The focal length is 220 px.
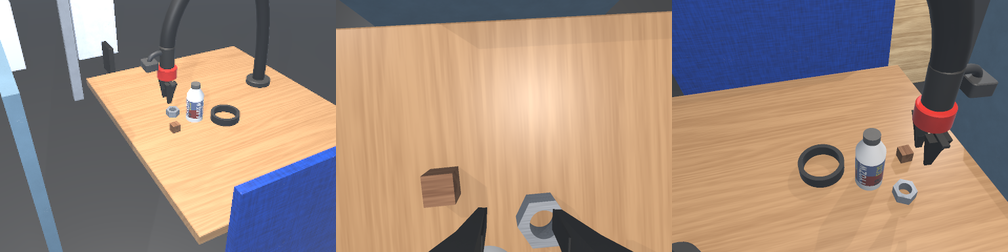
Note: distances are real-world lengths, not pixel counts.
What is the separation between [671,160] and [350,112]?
29.5cm

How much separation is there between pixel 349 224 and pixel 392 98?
12.1 cm

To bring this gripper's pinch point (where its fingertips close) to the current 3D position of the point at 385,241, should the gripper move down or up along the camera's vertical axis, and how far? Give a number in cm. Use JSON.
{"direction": "down", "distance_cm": 5.3}

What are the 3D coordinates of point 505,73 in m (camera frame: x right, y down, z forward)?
(0.002, -0.047, 0.197)

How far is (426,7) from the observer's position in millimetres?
703

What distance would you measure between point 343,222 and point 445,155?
0.109 metres

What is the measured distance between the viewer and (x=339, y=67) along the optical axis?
19.3 centimetres

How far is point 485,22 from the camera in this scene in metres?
0.194

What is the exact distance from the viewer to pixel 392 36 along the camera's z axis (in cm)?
19.3

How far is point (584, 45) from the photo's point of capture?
19.7cm

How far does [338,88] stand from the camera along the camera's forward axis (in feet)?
0.635

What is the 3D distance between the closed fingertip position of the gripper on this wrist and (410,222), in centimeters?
12.6

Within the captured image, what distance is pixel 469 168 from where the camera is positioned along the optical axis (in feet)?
0.653

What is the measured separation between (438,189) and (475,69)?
10.6 centimetres

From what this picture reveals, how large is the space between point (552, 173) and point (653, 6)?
3.232 ft

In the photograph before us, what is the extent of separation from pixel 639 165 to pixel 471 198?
0.158m

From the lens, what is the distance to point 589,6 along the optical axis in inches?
30.01

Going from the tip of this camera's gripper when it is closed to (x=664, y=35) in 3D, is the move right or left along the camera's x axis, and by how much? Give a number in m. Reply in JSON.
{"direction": "right", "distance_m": 0.136}

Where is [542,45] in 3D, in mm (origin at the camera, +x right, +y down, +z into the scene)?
(34, -72, 196)

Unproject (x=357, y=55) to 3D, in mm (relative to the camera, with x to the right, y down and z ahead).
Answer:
(-129, -62, 193)

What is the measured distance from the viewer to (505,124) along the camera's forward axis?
198mm

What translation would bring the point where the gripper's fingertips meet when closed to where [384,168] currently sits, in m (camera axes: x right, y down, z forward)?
(-0.116, -0.014, 0.074)
